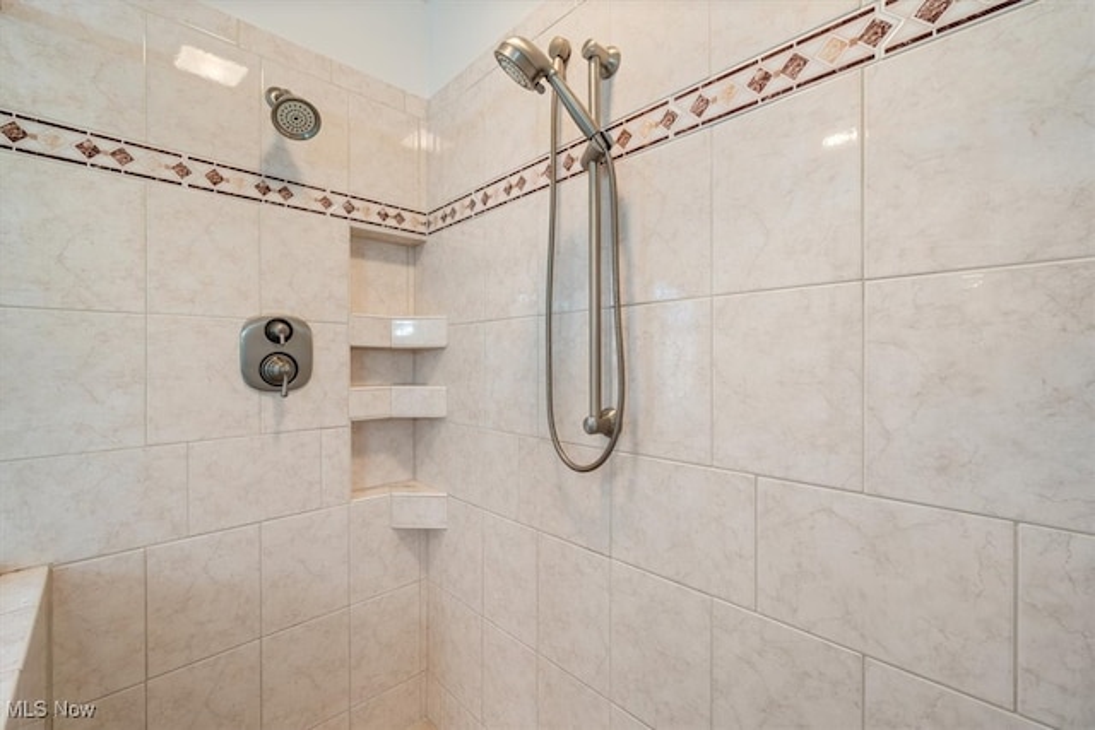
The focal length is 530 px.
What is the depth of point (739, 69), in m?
0.865
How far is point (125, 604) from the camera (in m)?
1.097
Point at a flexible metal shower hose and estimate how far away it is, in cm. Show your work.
Pixel: (615, 303)
Opposite edges: (553, 91), (591, 470)
Size in pixels = √((591 − 553)² + (470 − 91)²) = 381 px
Physical size ≈ 71.1 cm
Distance from the camera = focal length × physical size ÷ size in pixels = 530 × 71.1 ÷ 381 = 98.9 cm
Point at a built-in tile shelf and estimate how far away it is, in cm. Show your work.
Pixel: (397, 402)
Opposite edges: (349, 402), (447, 400)
Size in pixels = √((447 − 349)² + (402 − 400)²) = 98 px
Physical size ≈ 27.0 cm
Distance from the camera = focal length × physical size ÷ size in pixels = 530 × 27.0 ÷ 98 = 146.0 cm
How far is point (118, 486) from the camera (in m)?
1.088
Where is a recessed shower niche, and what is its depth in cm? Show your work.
Pixel: (389, 375)
Opposite edges: (382, 235), (399, 525)
Size in pixels = √((399 − 382)² + (525 − 235)²) = 290 px
Physical size ≈ 82.6 cm
Distance from the camera = focal length × physical size ÷ size in pixels = 530 × 82.6 ÷ 290 = 151.0 cm
